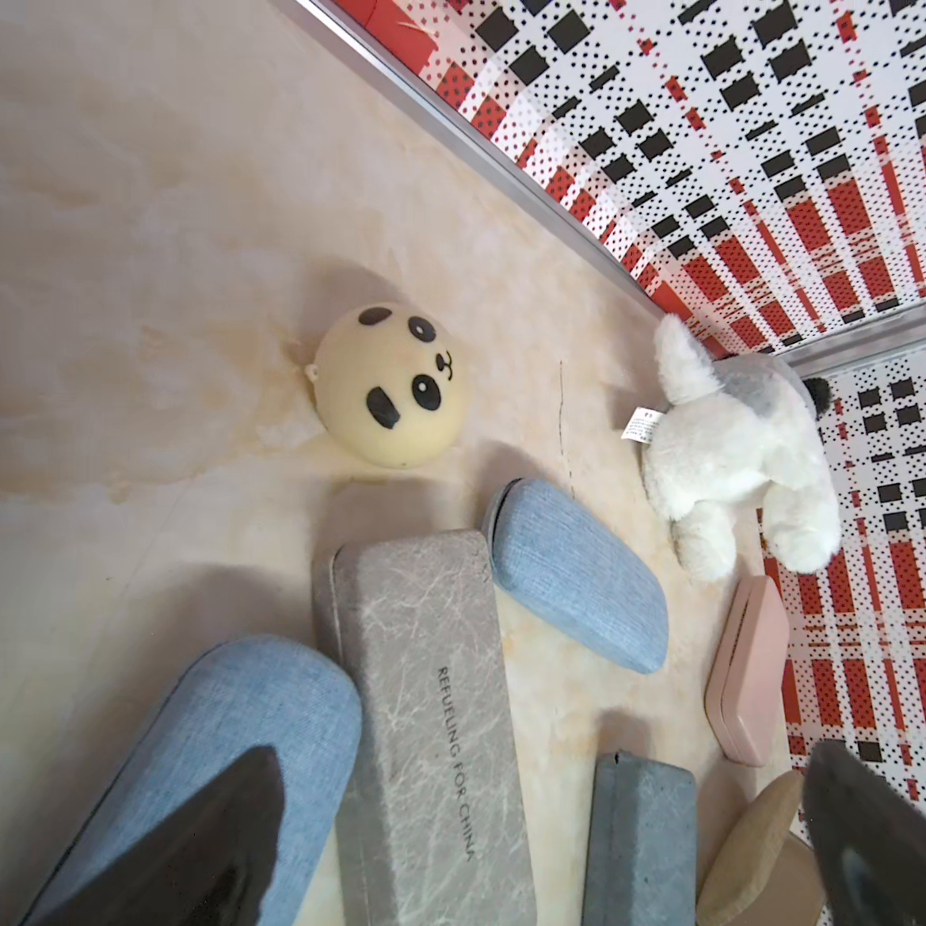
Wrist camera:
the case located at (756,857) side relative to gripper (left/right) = right
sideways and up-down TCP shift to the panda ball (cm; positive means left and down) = 6.0, -2.2
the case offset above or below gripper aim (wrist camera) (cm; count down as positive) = 29.2
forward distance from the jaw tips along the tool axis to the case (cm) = 14.8
